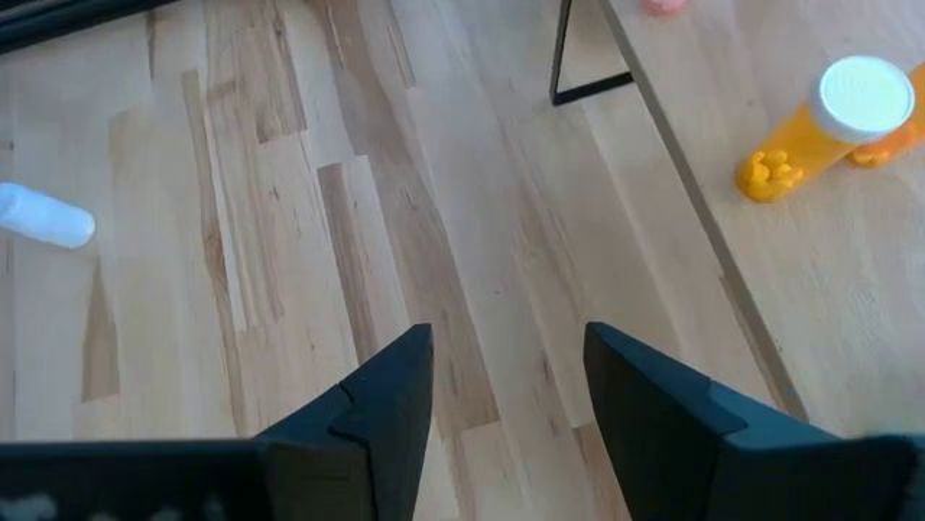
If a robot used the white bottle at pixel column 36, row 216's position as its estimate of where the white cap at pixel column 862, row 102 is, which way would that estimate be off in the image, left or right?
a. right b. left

b

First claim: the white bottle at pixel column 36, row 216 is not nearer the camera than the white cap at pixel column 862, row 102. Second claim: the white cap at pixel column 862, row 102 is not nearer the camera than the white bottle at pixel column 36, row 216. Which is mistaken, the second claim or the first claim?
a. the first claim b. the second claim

b

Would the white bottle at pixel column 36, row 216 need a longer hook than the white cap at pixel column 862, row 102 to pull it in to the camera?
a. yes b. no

a

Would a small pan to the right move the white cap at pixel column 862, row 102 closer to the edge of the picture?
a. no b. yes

a

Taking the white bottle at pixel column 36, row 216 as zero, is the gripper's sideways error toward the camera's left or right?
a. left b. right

b

